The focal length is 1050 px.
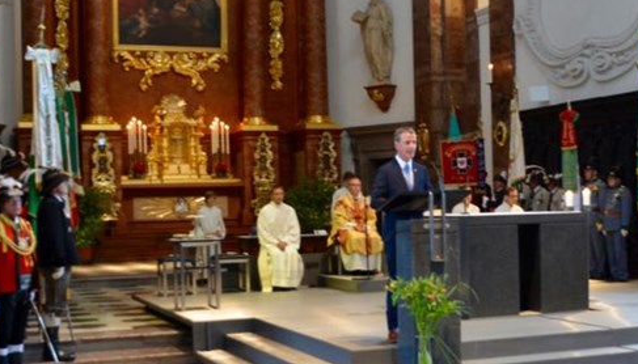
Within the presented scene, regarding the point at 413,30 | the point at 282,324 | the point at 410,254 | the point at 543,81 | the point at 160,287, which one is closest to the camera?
the point at 410,254

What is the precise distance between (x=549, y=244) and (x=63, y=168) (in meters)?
6.43

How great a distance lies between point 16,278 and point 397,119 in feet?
46.2

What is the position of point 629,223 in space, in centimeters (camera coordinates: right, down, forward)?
(466, 62, 1539)

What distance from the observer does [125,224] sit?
21541 mm

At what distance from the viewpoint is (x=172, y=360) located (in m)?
10.5

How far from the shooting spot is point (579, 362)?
27.8 feet

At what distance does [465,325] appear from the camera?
9.66 meters

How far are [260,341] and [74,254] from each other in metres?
1.96

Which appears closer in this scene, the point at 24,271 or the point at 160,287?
the point at 24,271

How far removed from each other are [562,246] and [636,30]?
635cm

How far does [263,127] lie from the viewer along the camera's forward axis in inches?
892

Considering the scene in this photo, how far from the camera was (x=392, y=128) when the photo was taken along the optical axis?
73.6 ft

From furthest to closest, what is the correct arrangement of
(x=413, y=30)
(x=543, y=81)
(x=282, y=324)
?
1. (x=413, y=30)
2. (x=543, y=81)
3. (x=282, y=324)

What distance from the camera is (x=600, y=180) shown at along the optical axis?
1628 cm

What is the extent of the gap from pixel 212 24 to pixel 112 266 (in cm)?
621

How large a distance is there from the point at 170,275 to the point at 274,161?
6671mm

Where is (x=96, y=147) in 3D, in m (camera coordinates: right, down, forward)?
(-4.44, -0.69, 21.43)

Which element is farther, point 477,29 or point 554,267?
point 477,29

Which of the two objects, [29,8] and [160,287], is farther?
[29,8]

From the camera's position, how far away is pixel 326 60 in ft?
77.1

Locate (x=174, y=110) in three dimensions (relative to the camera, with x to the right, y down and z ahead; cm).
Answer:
(-305, -152, 2261)

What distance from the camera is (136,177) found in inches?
860
